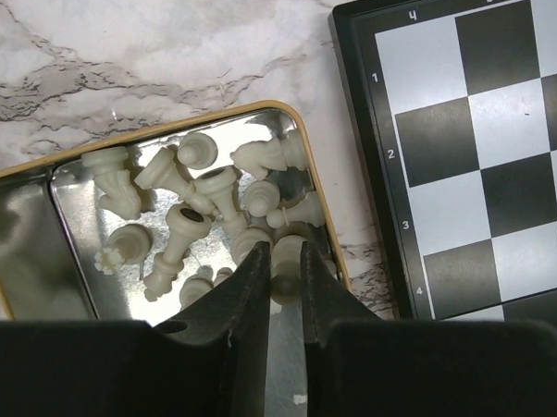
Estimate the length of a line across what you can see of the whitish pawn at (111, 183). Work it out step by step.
Physical size ≈ 2.9 cm
Opposite edges: (102, 150), (121, 218)
Size in the image = √((121 - 102)² + (218 - 150)²) = 71 px
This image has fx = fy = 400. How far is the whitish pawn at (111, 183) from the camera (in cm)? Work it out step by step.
Depth = focal length · physical size / size in the image = 400 · 2.9 / 71 = 16.3 cm
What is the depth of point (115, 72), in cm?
17.2
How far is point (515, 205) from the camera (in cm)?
17.6
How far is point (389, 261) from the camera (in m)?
0.180
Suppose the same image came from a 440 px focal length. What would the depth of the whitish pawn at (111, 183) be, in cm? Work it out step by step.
Depth = focal length · physical size / size in the image = 440 · 2.9 / 71 = 18.0 cm
